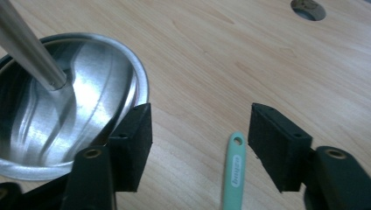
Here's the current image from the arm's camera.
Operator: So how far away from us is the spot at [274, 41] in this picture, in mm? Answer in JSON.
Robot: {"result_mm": 228}
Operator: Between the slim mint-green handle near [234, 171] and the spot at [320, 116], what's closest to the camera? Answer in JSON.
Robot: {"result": "slim mint-green handle near [234, 171]"}
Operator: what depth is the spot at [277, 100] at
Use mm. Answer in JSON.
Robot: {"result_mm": 189}
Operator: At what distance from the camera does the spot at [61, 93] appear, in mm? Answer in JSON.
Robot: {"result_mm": 166}
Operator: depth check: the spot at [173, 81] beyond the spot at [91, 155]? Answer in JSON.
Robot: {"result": true}
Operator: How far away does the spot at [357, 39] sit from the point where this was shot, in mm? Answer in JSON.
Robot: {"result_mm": 244}
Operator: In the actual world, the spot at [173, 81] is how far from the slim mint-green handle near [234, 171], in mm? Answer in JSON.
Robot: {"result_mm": 98}
